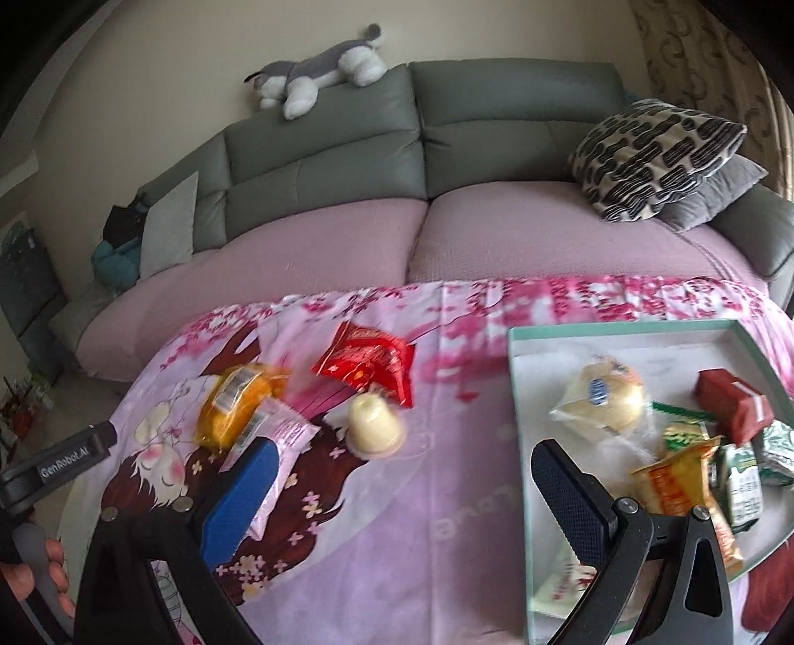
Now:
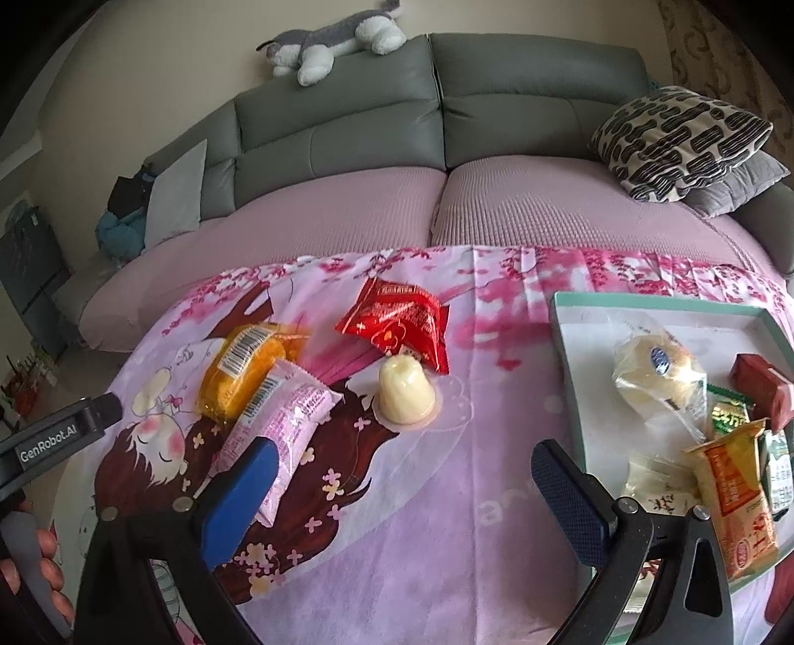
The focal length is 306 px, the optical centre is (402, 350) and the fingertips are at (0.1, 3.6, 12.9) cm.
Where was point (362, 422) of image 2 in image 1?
[337, 451]
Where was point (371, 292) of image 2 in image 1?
[344, 336]
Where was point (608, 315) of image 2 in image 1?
[560, 347]
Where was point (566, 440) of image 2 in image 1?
[515, 466]
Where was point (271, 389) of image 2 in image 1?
[258, 423]
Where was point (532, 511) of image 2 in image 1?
[482, 527]
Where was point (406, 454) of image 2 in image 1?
[373, 478]
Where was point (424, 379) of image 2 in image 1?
[388, 414]
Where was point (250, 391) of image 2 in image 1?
[241, 424]
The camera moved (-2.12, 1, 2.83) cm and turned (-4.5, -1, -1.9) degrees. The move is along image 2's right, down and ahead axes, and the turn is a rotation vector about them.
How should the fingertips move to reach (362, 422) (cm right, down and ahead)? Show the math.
Same point in image 1: (337, 451)
Lens distortion: too large to triangulate
Depth ≈ 19.8 cm
Right of the camera ≈ -2.7 cm
Down from the camera ≈ 4.8 cm
From the fingertips = (right, down, depth) - fingertips = (-2.7, 4.8, 19.8) - (0.1, 3.6, 12.9) = (-2.8, 1.2, 6.9) cm
Between the fingers? no
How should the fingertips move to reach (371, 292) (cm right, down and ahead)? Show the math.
Same point in image 1: (344, 336)
Lens distortion: small
Corrected for the turn = (344, 336) rotated by (4.5, 1, 1.9) degrees = (350, 310)
Shift in x = 350 - 371 = -21 px
Pixels from centre = 350 - 402 = -52 px
Depth = (focal length · move right - pixels from centre · move ahead) / shift = (306 · (-2.12) - (-52) · 2.83) / (-21) = (-648.72 - (-147.16)) / (-21) = -501.56 / (-21) = 23.9 cm
Right of the camera = (x - centre x) · depth / focal length = (371 - 402) · 23.9 / 306 = -2.4 cm
Down from the camera = (y - centre y) · depth / focal length = (292 - 350) · 23.9 / 306 = -4.5 cm
From the fingertips = (right, down, depth) - fingertips = (-2.4, -4.5, 23.9) - (0.1, 3.6, 12.9) = (-2.5, -8.1, 11.0) cm
Between the fingers? no
